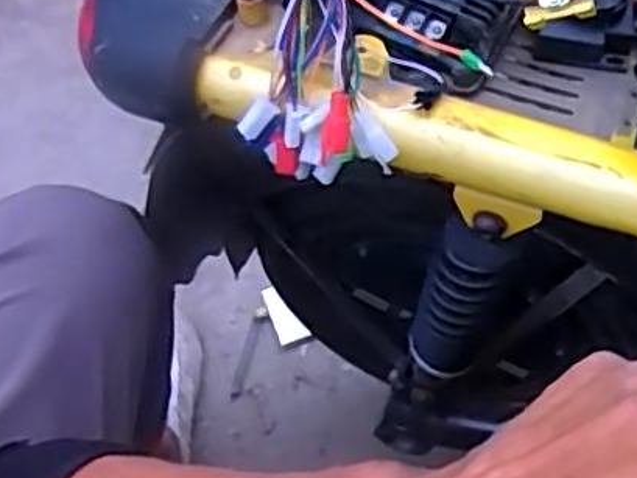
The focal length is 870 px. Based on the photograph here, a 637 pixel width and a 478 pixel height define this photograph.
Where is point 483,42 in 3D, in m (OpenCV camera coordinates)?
(0.096, -0.114, 0.494)

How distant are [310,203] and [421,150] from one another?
0.860 feet

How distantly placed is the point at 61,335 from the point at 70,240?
0.05 m

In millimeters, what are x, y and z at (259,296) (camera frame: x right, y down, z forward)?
(-63, 62, 1061)

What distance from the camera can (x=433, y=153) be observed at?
44.8 centimetres

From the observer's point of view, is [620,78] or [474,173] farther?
[620,78]

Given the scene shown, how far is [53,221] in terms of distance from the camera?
1.764 feet

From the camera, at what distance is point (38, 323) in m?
0.52

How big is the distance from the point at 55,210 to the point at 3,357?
84 mm

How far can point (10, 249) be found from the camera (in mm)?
524

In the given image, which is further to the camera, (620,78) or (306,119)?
(620,78)

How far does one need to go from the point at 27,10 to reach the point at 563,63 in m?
1.01

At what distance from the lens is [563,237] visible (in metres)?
0.60

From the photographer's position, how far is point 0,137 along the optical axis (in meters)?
1.21

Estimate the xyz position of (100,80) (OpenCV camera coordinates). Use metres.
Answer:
(-0.115, -0.087, 0.493)

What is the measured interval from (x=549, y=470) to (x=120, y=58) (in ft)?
1.13

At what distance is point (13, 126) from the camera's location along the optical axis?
1.21 meters

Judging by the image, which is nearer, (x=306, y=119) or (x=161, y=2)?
(x=306, y=119)

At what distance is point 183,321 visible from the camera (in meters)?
1.07

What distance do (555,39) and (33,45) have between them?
95.4 centimetres

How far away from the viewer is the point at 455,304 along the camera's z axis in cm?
56.3
